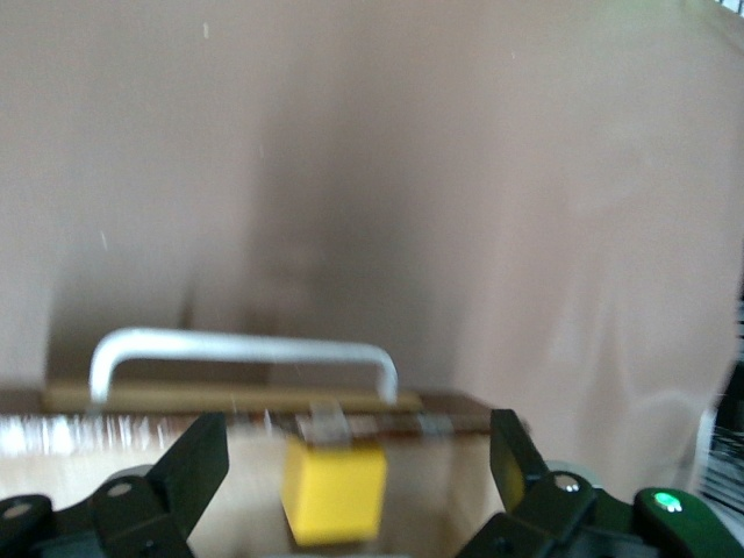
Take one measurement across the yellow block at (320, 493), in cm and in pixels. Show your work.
True span ≈ 6.3 cm
Edge pixels: (281, 491), (383, 497)
Apparent span = √((383 − 281)² + (497 − 491)²) = 102 px
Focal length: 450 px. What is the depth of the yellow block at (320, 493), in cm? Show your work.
Distance = focal length × true span / apparent span = 450 × 6.3 / 102 = 27.8 cm
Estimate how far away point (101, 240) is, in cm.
35.6
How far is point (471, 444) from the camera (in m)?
0.34
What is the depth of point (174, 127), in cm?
37.1
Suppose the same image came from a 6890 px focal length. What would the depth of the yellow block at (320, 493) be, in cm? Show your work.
Distance = focal length × true span / apparent span = 6890 × 6.3 / 102 = 425.6 cm
